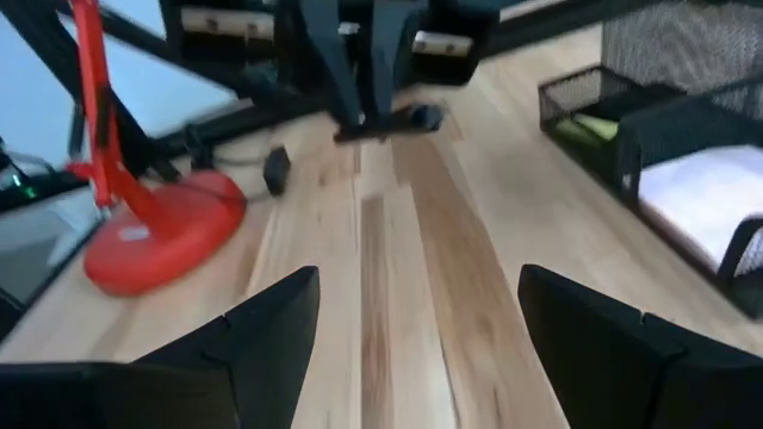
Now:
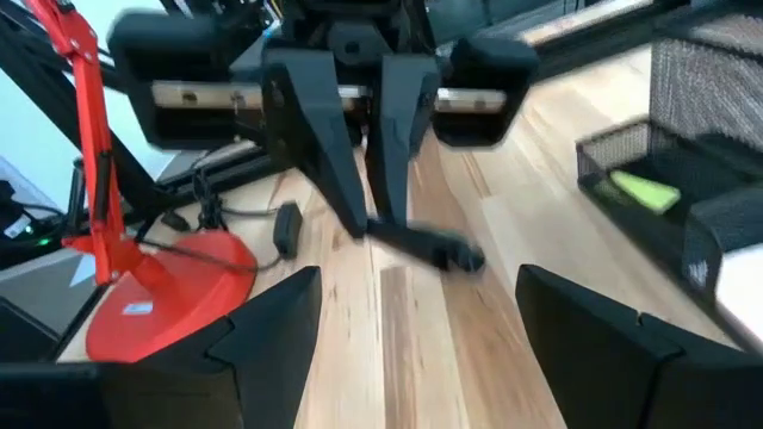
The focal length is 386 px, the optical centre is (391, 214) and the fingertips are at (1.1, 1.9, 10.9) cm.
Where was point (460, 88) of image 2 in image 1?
[435, 32]
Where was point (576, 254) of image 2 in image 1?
[537, 183]
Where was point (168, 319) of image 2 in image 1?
[163, 242]
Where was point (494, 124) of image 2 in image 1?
[463, 66]
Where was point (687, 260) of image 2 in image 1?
[621, 171]
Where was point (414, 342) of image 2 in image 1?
[388, 252]
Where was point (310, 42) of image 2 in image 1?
out of view
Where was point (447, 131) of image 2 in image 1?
[423, 71]
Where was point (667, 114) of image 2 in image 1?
[616, 63]
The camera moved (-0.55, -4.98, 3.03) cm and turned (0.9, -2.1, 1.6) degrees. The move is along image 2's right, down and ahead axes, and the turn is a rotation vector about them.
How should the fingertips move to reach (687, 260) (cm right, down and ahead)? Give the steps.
In image 1: (621, 171)
Lens distortion: small
Without the rotation = (621, 171) rotated by (-0.9, 2.1, -1.6) degrees = (639, 169)
Shift in y = 169 - 260 = -91 px
Pixels from centre = 169 - 214 = -45 px
Depth = (focal length * move down - pixels from centre * move ahead) / shift = (386 * (-4.98) - (-45) * 3.03) / (-91) = (-1922.28 - (-136.35)) / (-91) = -1785.93 / (-91) = 19.6 cm
Right of the camera ~ 15.2 cm
Down from the camera ~ 2.4 cm
Offset = (right, down, depth) - fingertips = (15.2, 2.4, 19.6) - (1.1, 1.9, 10.9) = (14.1, 0.5, 8.7) cm
Would closing now pinch that exact spot? no
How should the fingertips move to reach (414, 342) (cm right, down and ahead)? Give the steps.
In image 1: (388, 252)
Lens distortion: small
Without the rotation = (388, 252) rotated by (-0.9, 2.1, -1.6) degrees = (403, 258)
Shift in y = 258 - 342 = -84 px
Pixels from centre = 258 - 214 = 44 px
Depth = (focal length * move down - pixels from centre * move ahead) / shift = (386 * (-4.98) - 44 * 3.03) / (-84) = (-1922.28 - 133.32) / (-84) = -2055.6 / (-84) = 24.5 cm
Right of the camera = (x - centre x) * depth / focal length = (414 - 391) * 24.5 / 386 = 1.5 cm
Down from the camera = (y - centre y) * depth / focal length = (342 - 214) * 24.5 / 386 = 8.1 cm
Offset = (right, down, depth) - fingertips = (1.5, 8.1, 24.5) - (1.1, 1.9, 10.9) = (0.4, 6.2, 13.6) cm
Would closing now pinch that exact spot? no
